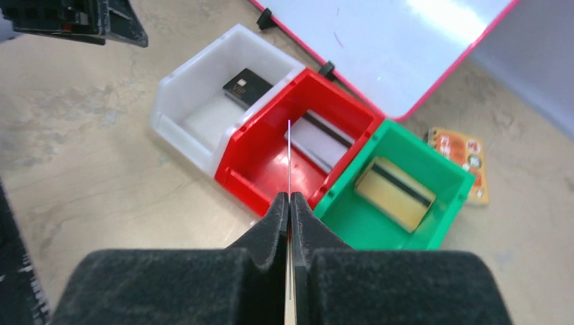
Query: If the gripper moved left, as seen from its wrist camera, would that carry it toward the dark VIP card near x=248, y=86?
Result: Yes.
Query: If the arm reached for the image centre instead of the white bin near x=197, y=118, which way would it be off from the white bin near x=197, y=118, left or right?
Result: Right.
